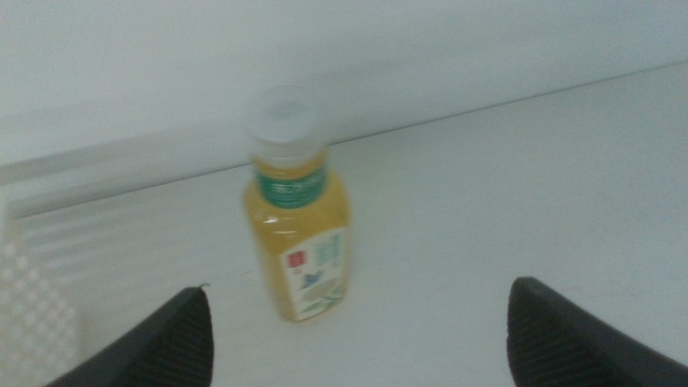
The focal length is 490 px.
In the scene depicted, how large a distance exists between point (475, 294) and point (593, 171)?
18.0 centimetres

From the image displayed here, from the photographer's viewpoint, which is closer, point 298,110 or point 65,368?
point 298,110

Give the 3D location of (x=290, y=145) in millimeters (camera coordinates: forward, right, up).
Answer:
(243, -29, 25)

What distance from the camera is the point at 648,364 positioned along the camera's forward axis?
0.077 m

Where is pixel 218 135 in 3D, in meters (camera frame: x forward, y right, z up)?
(0.446, -0.120, 0.055)

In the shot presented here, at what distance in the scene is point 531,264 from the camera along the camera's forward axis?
1.355ft

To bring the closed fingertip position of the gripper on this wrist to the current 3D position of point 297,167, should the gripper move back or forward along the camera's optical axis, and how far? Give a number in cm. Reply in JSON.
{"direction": "forward", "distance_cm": 13.1}

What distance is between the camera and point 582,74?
1.688 feet

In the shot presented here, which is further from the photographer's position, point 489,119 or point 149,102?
point 489,119

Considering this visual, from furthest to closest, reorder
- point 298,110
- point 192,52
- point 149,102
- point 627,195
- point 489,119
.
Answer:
point 489,119 > point 627,195 > point 149,102 > point 192,52 > point 298,110

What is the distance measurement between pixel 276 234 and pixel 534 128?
33.0 cm

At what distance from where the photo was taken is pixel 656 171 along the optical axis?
1.529ft

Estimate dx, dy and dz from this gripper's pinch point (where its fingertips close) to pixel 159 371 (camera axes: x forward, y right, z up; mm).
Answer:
(-30, -38, -3)

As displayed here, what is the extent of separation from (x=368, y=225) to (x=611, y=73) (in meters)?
0.322

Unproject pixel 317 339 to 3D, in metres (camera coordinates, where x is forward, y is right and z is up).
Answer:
(0.381, -0.025, -0.112)

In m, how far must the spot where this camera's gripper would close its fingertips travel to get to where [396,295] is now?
0.288

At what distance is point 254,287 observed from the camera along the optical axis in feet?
1.336

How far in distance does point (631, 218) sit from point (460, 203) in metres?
0.151

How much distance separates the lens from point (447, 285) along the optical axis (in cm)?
40.4

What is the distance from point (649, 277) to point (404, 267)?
202 millimetres

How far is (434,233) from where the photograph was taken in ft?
1.416

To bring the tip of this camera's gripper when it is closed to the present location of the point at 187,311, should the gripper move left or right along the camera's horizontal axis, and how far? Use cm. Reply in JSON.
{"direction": "left", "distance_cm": 3.7}

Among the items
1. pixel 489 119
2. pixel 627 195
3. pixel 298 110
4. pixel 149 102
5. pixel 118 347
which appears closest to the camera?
pixel 118 347

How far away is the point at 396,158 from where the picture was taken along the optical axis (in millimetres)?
481

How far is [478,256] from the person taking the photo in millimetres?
418

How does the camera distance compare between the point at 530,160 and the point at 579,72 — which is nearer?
the point at 530,160

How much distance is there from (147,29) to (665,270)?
44.7cm
